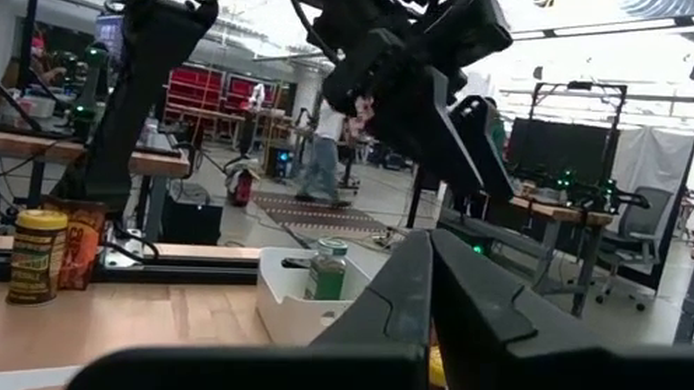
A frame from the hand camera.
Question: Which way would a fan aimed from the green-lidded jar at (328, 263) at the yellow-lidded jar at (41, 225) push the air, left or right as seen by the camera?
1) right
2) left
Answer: 2)

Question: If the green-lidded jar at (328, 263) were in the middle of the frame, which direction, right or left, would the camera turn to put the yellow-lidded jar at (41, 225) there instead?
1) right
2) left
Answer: 2)

